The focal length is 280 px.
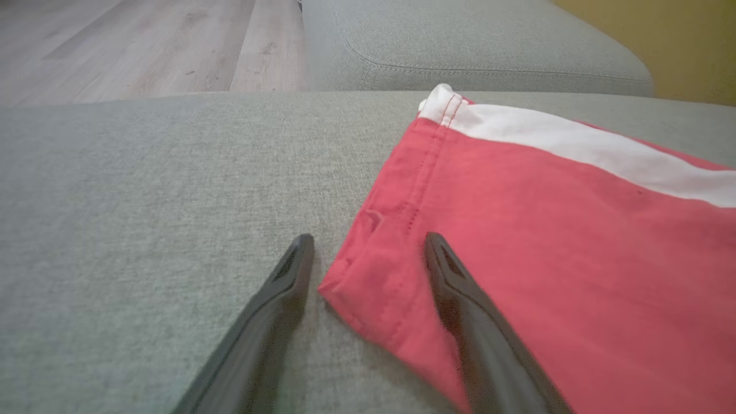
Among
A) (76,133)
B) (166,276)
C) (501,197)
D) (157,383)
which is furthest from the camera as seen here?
(76,133)

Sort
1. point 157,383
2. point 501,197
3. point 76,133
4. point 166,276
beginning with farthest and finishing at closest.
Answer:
point 76,133 > point 501,197 > point 166,276 > point 157,383

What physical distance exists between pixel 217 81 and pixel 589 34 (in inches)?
39.76

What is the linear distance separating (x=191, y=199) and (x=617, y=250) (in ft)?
0.56

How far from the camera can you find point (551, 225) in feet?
0.36

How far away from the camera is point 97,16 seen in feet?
4.10

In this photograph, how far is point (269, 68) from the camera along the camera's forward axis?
3.358 feet

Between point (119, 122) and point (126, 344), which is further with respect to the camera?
point (119, 122)

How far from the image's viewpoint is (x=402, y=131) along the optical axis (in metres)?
0.17

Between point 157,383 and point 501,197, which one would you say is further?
point 501,197

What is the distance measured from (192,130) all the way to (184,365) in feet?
0.41

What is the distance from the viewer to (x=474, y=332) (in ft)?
0.23

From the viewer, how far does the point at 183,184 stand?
0.400 ft

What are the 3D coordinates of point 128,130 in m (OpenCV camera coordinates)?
(-0.132, -0.049, 0.149)

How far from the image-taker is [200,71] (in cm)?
96.7

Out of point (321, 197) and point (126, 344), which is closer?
point (126, 344)

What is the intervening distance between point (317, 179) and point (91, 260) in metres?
0.09

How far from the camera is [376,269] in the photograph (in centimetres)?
8.9

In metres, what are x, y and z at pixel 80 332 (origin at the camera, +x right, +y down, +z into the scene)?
(-0.085, 0.033, 0.079)

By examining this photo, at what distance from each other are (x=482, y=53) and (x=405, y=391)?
43.2 cm

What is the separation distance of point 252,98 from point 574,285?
20.2cm

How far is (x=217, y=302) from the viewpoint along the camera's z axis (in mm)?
88

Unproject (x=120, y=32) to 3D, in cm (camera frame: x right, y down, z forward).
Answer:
(-106.6, -80.8, 114.1)
